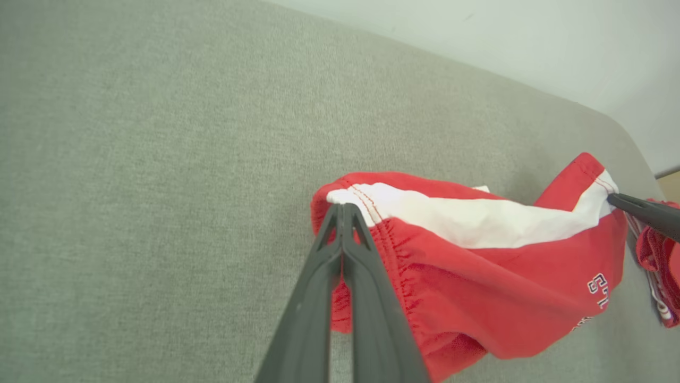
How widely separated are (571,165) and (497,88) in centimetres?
16.9

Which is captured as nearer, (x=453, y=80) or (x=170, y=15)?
(x=170, y=15)

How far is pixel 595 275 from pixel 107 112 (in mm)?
382

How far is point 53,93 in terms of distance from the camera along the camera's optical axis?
0.541 feet

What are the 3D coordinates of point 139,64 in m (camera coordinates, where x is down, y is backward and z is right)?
(-0.092, -0.191, -0.152)

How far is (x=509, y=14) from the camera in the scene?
43.6 centimetres

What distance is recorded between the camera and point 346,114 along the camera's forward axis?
229mm

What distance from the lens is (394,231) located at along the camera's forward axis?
134 mm

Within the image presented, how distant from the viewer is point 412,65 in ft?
1.003

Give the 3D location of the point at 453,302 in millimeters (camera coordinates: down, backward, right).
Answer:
(70, -151, 68)

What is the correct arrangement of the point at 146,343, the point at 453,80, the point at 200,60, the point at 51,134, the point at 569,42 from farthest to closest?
the point at 569,42 → the point at 453,80 → the point at 200,60 → the point at 51,134 → the point at 146,343

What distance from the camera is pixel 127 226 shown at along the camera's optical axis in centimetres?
14.9

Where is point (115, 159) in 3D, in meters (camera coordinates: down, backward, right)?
(-0.015, -0.160, -0.142)

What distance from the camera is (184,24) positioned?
0.730 ft

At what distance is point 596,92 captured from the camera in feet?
1.974

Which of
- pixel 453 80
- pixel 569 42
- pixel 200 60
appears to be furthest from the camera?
pixel 569 42

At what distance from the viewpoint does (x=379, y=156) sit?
8.66 inches

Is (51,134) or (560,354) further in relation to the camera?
(560,354)

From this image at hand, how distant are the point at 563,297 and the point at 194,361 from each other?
24.1 centimetres

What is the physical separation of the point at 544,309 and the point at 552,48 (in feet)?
1.852

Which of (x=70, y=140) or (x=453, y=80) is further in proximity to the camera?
(x=453, y=80)

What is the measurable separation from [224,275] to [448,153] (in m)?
0.216

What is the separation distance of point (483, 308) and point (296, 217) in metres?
0.132
